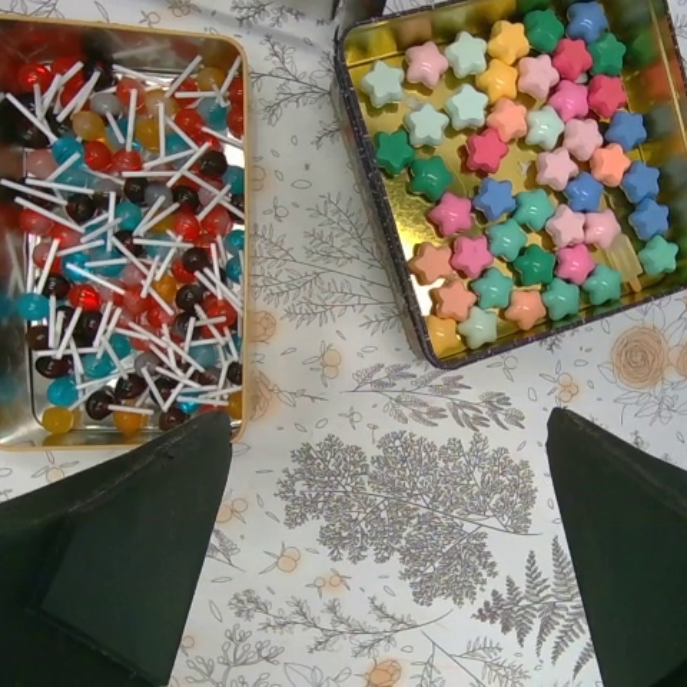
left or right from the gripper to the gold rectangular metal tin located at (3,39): left
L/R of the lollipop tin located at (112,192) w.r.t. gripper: left
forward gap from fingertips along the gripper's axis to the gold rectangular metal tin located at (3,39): 0.185 m
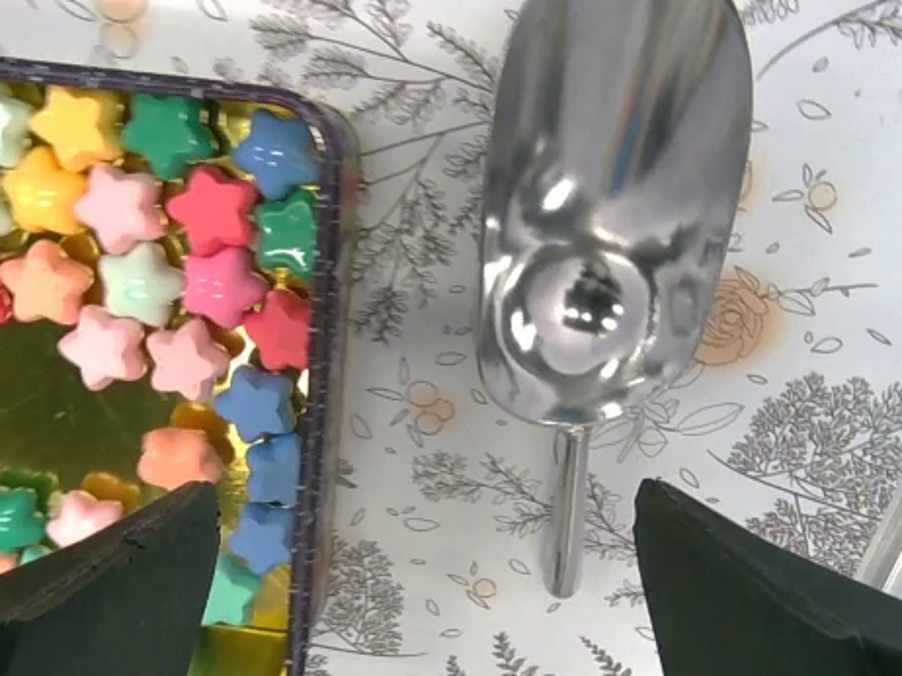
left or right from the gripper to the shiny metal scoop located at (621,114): right
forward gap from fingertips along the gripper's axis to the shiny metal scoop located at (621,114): 0.067 m
